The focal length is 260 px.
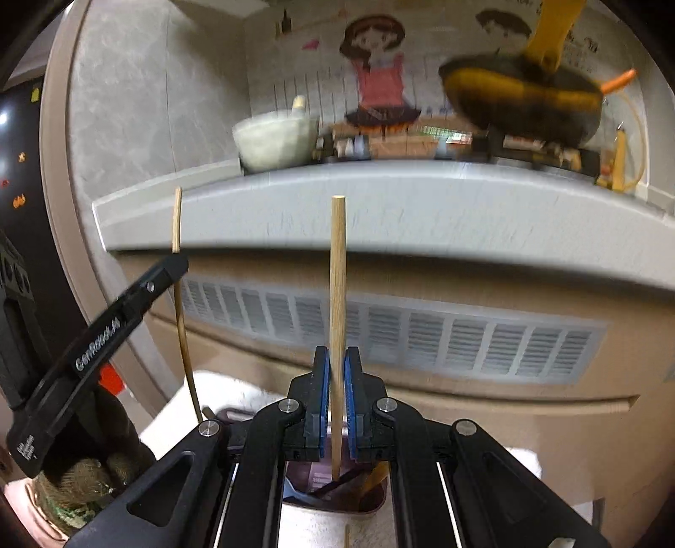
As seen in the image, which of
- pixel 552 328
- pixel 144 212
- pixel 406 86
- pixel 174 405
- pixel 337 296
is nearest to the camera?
pixel 337 296

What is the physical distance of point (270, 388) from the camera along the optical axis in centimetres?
38.0

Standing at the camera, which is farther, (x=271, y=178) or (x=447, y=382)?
(x=447, y=382)

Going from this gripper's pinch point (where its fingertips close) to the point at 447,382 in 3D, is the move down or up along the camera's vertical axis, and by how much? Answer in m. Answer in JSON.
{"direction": "down", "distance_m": 0.062}

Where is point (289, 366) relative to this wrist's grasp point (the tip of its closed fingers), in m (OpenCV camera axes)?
(-0.066, 0.073, 0.211)

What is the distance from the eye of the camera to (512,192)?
0.120 metres

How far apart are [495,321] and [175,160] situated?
75.0cm

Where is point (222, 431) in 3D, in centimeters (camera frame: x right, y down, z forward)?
(-3.5, 4.4, 6.5)

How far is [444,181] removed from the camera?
0.443 feet

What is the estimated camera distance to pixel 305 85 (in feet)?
2.088

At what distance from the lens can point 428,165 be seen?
13.9cm

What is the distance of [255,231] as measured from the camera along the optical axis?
208mm

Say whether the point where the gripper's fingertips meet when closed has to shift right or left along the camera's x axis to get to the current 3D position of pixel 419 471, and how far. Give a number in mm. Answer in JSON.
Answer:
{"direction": "right", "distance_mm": 20}

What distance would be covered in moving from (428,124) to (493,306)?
62.1cm

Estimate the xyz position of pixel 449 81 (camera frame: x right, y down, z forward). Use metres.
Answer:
(0.171, -0.311, 0.275)

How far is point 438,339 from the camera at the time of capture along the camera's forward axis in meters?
0.217

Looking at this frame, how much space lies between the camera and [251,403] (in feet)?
1.225

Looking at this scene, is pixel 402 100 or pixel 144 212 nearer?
pixel 144 212

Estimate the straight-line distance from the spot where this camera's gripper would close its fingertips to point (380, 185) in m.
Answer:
0.105

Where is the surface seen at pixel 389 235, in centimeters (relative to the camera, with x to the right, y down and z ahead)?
(3.5, -3.3, 16.6)

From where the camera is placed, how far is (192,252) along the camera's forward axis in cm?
29.9

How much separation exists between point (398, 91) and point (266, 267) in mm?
651

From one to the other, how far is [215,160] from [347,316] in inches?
27.37

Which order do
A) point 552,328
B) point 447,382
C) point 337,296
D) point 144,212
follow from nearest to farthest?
1. point 337,296
2. point 552,328
3. point 447,382
4. point 144,212

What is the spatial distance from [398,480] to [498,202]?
5.83 inches

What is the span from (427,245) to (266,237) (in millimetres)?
127

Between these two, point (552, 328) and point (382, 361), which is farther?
point (382, 361)
